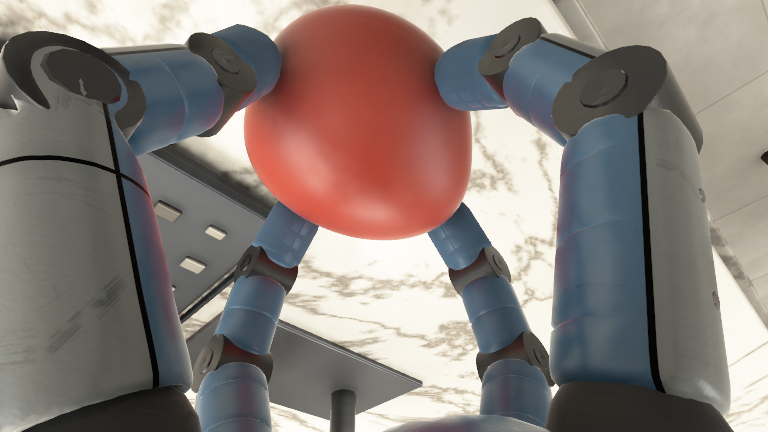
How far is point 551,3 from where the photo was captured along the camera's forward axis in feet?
0.695

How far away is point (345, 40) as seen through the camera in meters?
0.108

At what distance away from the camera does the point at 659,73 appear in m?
0.060

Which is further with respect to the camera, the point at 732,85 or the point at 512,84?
the point at 732,85

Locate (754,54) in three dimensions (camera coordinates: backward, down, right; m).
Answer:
(-1.221, -0.471, 1.081)

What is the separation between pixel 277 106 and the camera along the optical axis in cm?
11.3

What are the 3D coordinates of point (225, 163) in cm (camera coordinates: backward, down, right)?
(-27.2, -3.4, -10.3)

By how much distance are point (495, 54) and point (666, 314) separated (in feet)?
0.227

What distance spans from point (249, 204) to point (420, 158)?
18.6cm

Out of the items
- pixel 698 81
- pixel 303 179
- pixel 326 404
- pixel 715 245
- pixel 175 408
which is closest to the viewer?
pixel 175 408

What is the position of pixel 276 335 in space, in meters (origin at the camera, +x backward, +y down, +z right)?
(-0.412, 0.118, -0.106)

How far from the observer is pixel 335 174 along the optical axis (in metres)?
0.115

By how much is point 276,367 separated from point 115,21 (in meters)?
0.363

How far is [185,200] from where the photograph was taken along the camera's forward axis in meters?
0.277

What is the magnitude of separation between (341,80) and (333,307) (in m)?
0.311

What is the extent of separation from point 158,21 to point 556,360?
237 millimetres

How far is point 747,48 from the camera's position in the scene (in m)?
1.208

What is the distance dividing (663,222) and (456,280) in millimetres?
101

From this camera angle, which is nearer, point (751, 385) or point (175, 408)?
point (175, 408)

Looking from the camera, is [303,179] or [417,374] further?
[417,374]

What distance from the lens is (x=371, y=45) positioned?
0.356 ft

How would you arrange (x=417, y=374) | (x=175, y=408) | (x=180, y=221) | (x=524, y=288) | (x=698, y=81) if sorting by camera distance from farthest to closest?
(x=698, y=81)
(x=417, y=374)
(x=524, y=288)
(x=180, y=221)
(x=175, y=408)

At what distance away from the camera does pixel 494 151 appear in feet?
0.896
